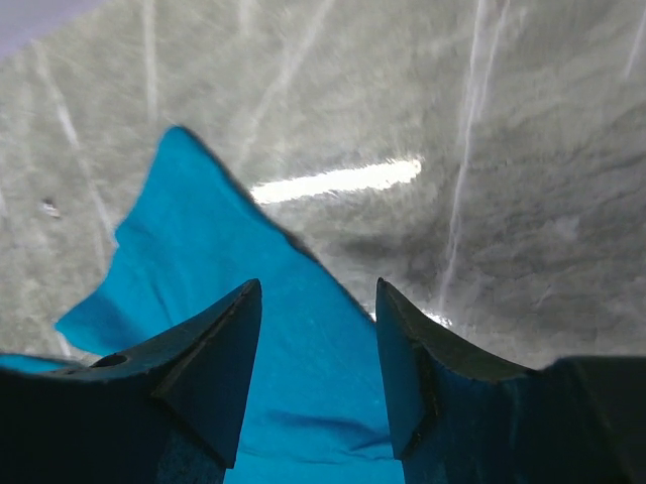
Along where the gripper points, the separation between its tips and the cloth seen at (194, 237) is 4.6 centimeters.
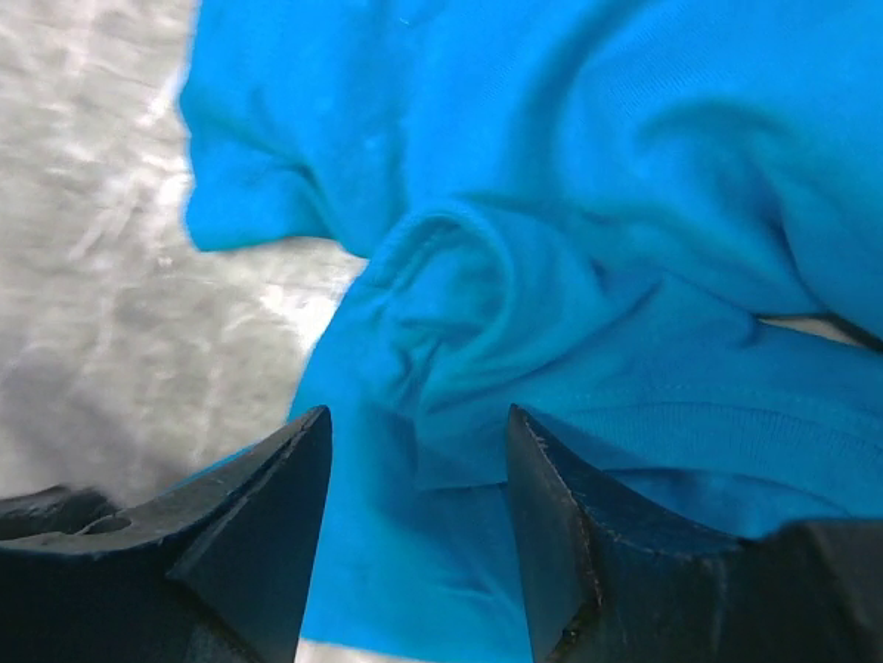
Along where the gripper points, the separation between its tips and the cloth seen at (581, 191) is 3.1 centimeters.
